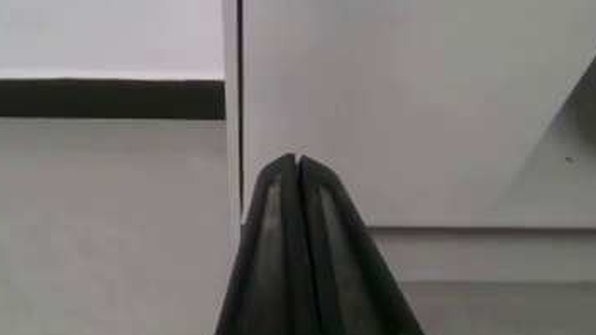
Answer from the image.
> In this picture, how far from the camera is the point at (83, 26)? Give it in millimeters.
Maybe 574 millimeters.
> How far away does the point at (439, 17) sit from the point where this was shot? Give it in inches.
About 12.4 inches from the camera.
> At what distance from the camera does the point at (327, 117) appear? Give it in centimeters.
Somewhere near 37.3 centimeters.
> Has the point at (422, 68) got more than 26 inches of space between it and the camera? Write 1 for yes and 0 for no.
0
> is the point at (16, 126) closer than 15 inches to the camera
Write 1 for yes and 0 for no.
0
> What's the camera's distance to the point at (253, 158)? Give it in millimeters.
About 400 millimeters.
